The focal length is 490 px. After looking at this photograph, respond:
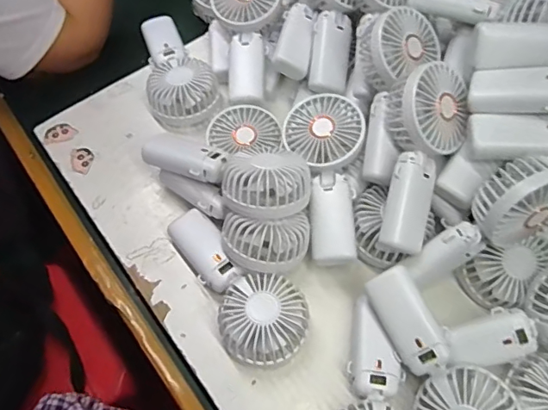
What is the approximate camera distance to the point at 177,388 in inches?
19.16

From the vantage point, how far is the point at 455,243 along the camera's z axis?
455 millimetres

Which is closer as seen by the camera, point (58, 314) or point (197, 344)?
point (197, 344)

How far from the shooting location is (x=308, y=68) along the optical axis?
1.911ft

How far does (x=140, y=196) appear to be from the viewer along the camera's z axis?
0.57 m

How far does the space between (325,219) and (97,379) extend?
1.662 feet

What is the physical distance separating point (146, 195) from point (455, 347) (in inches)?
14.34

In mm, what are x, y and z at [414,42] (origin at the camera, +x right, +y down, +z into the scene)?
(146, -168, 505)

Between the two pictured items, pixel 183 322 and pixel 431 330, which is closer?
pixel 431 330

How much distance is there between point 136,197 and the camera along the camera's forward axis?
0.57 m

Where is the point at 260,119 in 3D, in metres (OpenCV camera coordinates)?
(-0.016, -0.101, 0.575)

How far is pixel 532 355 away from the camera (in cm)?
44.5

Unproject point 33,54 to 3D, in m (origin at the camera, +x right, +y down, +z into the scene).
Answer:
(-0.296, -0.185, 0.601)

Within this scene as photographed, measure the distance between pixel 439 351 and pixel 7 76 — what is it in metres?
0.58

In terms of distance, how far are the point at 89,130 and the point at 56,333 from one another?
1.156 feet

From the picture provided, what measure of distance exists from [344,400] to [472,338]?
0.13 metres

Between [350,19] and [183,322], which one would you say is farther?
[350,19]

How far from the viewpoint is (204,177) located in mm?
498

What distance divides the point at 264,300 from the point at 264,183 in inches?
4.26

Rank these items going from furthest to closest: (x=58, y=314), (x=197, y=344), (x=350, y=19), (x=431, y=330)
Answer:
(x=58, y=314), (x=350, y=19), (x=197, y=344), (x=431, y=330)

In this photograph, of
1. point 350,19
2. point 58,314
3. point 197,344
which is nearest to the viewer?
point 197,344

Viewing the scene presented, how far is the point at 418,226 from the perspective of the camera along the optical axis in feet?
1.52

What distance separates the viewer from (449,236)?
1.498ft
